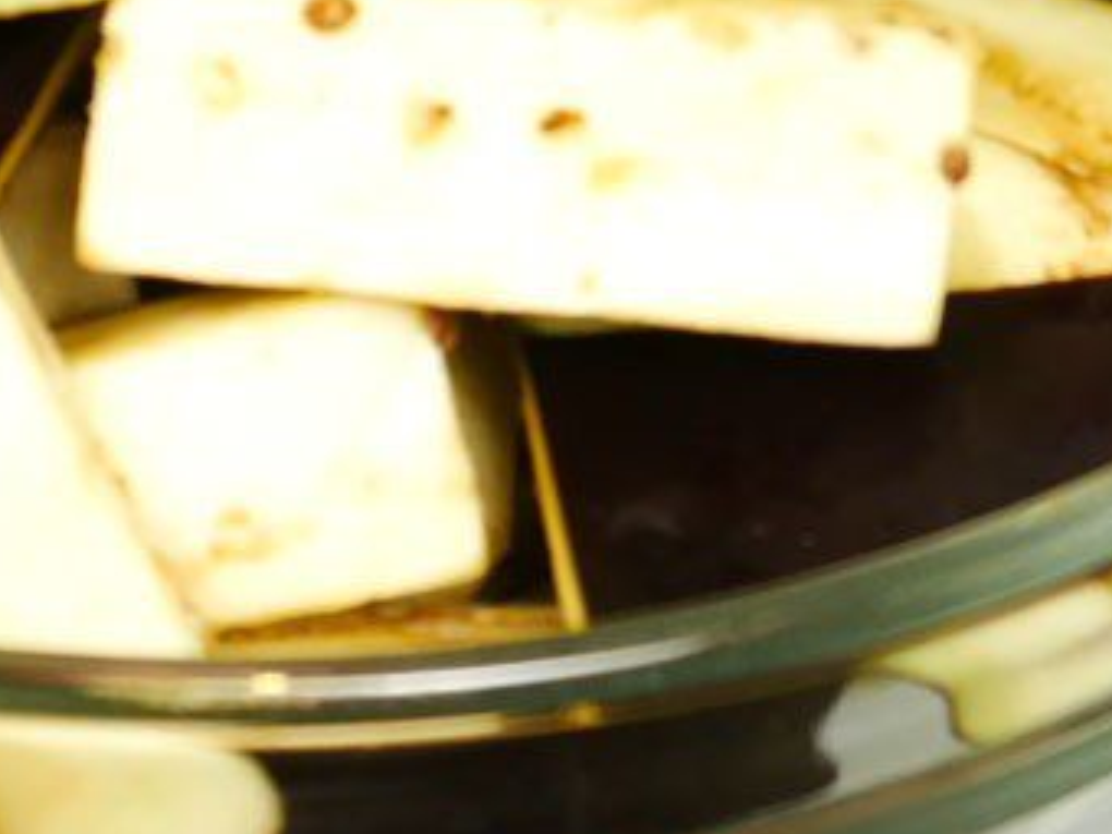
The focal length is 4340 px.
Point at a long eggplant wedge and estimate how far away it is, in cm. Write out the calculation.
Position in the image: (528, 148)
Edge pixels: (96, 116), (953, 174)
Size in the image = √((953 - 96)² + (174 - 116)²) = 859 px
Real size ≈ 6.9 cm
Distance from the camera = focal length × real size / size in the image = 4340 × 6.9 / 859 = 34.9 cm
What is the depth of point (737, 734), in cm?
32.2
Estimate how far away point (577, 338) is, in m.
0.358
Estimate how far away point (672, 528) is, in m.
0.342
